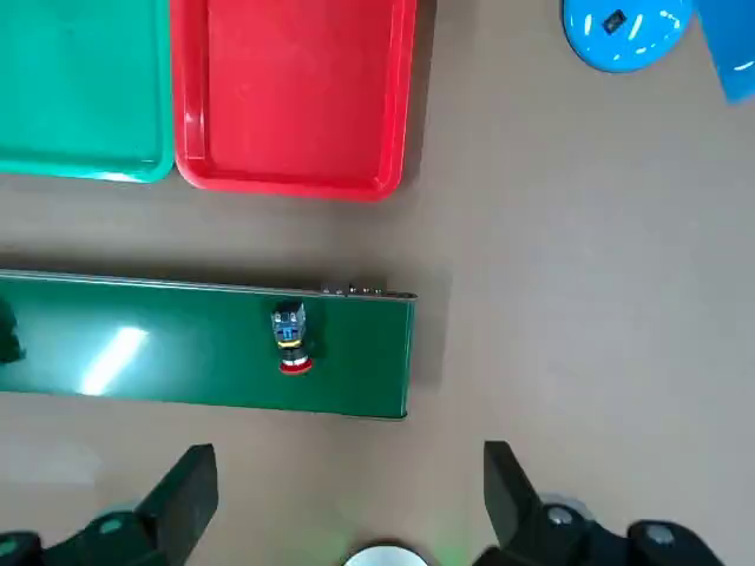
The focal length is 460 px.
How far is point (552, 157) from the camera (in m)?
0.550
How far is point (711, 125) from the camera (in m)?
0.537
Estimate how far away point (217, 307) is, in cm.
53.5
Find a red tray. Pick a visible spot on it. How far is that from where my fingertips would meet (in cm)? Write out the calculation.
Where the fingertips would meet: pixel (354, 445), depth ≈ 15.6 cm
Red tray: pixel (291, 87), depth ≈ 53.1 cm
Ahead = object depth - fingertip depth = 53.1 - 15.6 = 37.5 cm
Right of the fingertips ≈ -9.3 cm
Down from the fingertips ≈ -28.5 cm
Total distance = sqrt(ahead^2 + right^2 + down^2) = sqrt(37.5^2 + (-9.3)^2 + (-28.5)^2) = 48.0 cm
